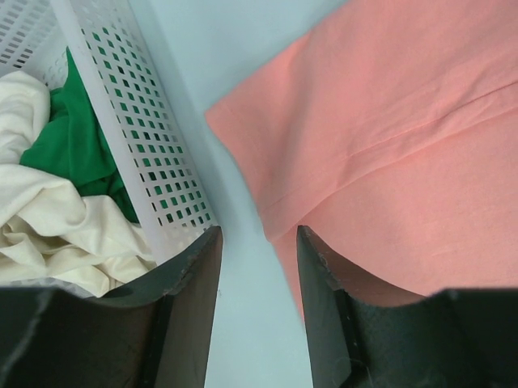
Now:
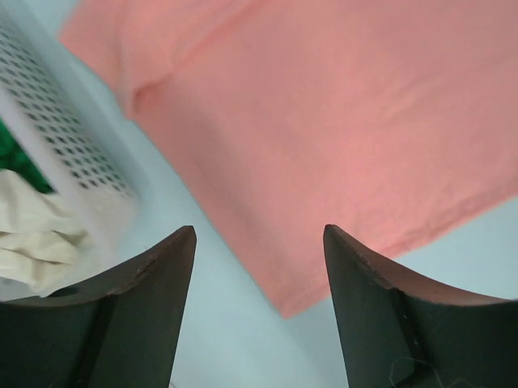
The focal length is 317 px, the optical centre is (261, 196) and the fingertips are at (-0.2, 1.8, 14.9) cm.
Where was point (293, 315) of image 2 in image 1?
out of view
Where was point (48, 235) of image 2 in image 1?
[127, 260]
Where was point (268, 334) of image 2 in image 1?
out of view
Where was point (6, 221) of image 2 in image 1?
[93, 245]
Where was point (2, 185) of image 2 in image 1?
[97, 211]
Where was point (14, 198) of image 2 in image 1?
[105, 224]
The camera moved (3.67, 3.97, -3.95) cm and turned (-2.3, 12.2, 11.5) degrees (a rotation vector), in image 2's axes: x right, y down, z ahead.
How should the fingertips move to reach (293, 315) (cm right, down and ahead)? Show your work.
In image 1: out of view, so can't triangulate
Depth by eye ~ 33.2 cm
Right of the camera = (x - centre x) * depth / focal length = (293 - 261) * 33.2 / 317 = 3.4 cm
Down from the camera = (y - centre y) * depth / focal length = (315 - 196) * 33.2 / 317 = 12.5 cm
From the fingertips = (right, down, depth) - fingertips = (3.4, 12.5, 33.2) - (-0.2, 1.8, 14.9) = (3.6, 10.7, 18.3) cm
Between the fingers? no
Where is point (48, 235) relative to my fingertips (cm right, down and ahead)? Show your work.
In image 1: (127, 260)
Lens distortion: small
Corrected for the turn = (127, 260) rotated by (2.3, -12.2, -11.5) degrees = (57, 289)
Parallax in y = 289 - 235 = 54 px
Pixels from centre = 289 - 196 = 93 px
Depth = (focal length * move down - pixels from centre * move ahead) / parallax = (317 * 3.97 - 93 * (-3.95)) / 54 = (1258.49 - (-367.35)) / 54 = 1625.84 / 54 = 30.1 cm
Right of the camera ~ -20.5 cm
Down from the camera ~ 3.8 cm
From the fingertips = (right, down, depth) - fingertips = (-20.5, 3.8, 30.1) - (-0.2, 1.8, 14.9) = (-20.3, 2.0, 15.2) cm
Between the fingers? no
